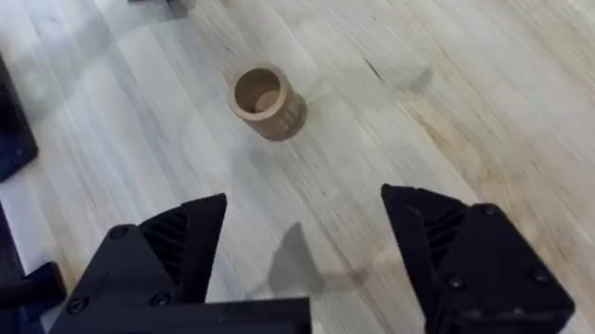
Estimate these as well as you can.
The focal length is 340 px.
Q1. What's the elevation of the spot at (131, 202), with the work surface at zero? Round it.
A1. 0 in

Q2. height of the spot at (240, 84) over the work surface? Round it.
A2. 2 in

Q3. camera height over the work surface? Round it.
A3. 13 in

